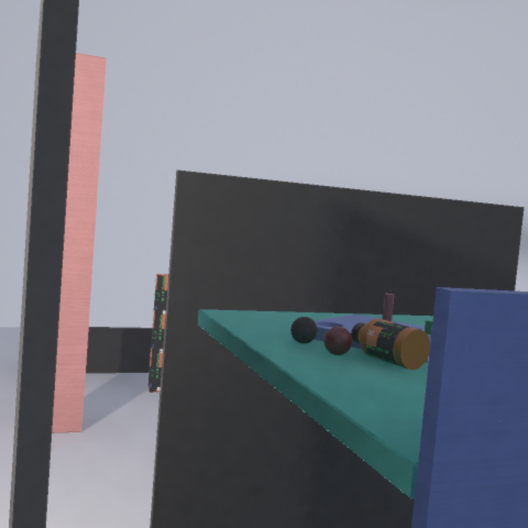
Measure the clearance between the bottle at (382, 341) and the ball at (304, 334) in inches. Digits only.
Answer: 2.1
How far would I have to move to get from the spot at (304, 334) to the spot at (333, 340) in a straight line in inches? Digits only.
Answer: 2.9
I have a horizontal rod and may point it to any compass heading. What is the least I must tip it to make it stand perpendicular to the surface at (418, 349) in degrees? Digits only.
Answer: 0
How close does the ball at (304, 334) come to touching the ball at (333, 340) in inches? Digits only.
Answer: 1.5
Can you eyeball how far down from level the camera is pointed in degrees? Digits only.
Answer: 5
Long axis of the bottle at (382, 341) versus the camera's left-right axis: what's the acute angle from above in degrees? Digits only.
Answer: 58
